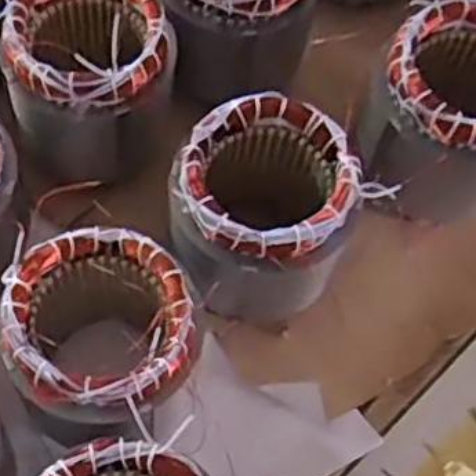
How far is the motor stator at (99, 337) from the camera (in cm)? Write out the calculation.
Endpoints: (96, 227), (96, 438)
Real span ≈ 17.2 cm
Span in the image = 438 - 227 = 211 px
Focal length ≈ 790 px
Depth = focal length × real span / span in the image = 790 × 17.2 / 211 = 64.4 cm
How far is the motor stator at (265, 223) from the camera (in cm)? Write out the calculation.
Endpoints: (265, 92), (265, 327)
Real span ≈ 20.4 cm
Span in the image = 327 - 92 = 235 px
Depth = focal length × real span / span in the image = 790 × 20.4 / 235 = 68.6 cm
